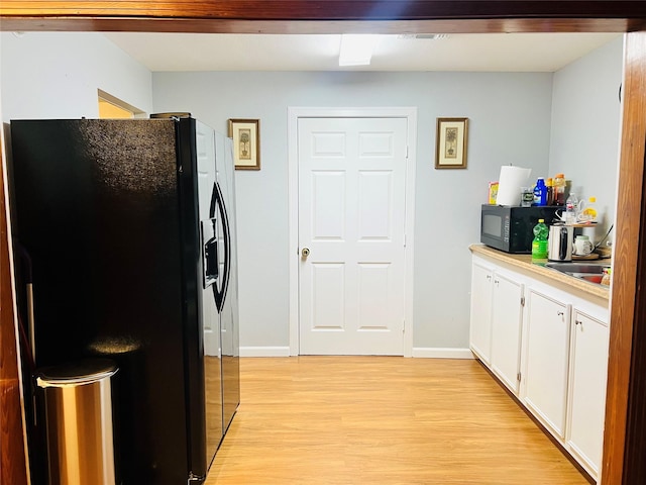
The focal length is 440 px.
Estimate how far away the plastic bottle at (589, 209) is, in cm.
296.7
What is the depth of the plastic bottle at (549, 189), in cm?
328.3
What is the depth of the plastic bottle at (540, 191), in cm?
325.2
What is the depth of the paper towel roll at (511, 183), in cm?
330.3
